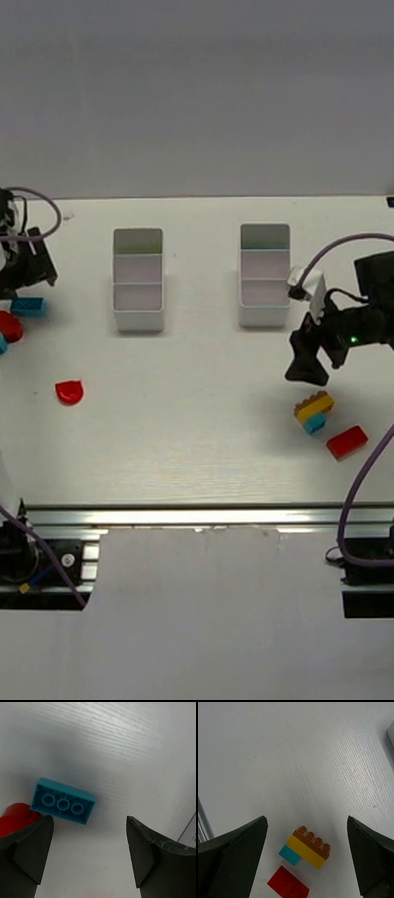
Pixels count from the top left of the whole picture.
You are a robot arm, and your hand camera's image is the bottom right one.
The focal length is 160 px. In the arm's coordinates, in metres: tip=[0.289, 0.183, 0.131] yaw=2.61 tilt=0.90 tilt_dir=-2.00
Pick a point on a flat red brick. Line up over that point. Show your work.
Flat red brick: at (288, 883)
Spot straight below the gripper: (318, 813)
Offset right in the picture: about -0.048 m
Offset up in the picture: about -0.115 m
Picture right, in the arm's axes = (cos(yaw), sin(yaw)) = (cos(2.61), sin(2.61)) = (-0.862, 0.507)
Picture up, in the arm's axes = (-sin(yaw), cos(yaw)) = (-0.507, -0.862)
Move = offset right * picture right + offset up * picture up = -0.048 * (-0.862, 0.507) + (-0.115) * (-0.507, -0.862) = (0.100, 0.075) m
Target = tip + move = (0.289, 0.183) + (0.100, 0.075) = (0.389, 0.258) m
Length of the move = sqrt(0.100^2 + 0.075^2) = 0.125 m
Already lined up (within 0.02 m)? 0.125 >= 0.02, so no
